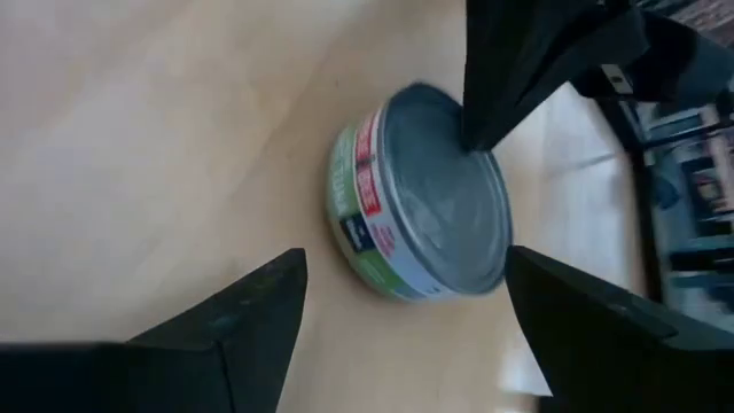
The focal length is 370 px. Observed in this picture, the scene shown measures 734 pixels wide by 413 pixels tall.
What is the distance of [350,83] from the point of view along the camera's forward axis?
6.78 inches

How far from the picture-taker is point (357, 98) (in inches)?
6.80

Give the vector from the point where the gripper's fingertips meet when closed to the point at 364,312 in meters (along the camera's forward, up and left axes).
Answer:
(0.037, -0.023, 0.012)

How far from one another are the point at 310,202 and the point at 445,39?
0.544 ft

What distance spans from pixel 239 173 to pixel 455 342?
0.127m

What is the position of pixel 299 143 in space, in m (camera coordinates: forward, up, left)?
(0.145, 0.024, 0.026)

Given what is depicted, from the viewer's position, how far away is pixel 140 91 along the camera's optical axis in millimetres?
109

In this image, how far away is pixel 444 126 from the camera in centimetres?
15.8

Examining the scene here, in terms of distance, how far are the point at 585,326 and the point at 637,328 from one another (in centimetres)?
1.2

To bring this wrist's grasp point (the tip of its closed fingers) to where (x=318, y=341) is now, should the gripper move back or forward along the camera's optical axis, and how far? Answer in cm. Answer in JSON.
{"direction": "forward", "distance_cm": 2.0}

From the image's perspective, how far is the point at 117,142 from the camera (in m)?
0.102

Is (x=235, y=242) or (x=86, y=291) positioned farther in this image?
(x=235, y=242)

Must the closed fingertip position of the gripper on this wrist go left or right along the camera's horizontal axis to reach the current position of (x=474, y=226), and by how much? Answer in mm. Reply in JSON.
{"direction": "right", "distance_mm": 32}

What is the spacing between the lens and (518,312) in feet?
0.321

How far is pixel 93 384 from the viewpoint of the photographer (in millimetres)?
37

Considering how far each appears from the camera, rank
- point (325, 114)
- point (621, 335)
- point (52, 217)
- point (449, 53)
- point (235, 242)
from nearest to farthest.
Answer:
point (621, 335)
point (52, 217)
point (235, 242)
point (325, 114)
point (449, 53)

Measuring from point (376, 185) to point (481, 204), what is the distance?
2.19 inches

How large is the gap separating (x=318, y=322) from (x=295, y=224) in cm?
3.6

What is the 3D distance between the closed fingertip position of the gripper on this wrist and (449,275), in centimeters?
2.7

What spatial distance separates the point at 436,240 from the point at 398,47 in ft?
0.407

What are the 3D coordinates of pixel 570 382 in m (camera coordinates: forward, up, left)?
(0.077, -0.037, -0.042)

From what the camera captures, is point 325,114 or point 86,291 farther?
point 325,114

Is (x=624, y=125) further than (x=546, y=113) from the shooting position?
Yes

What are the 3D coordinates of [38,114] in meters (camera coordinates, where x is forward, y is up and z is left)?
(0.092, 0.023, 0.082)

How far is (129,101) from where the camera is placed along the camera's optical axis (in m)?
0.107

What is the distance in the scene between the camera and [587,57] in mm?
167

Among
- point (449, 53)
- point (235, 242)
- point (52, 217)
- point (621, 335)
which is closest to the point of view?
point (621, 335)
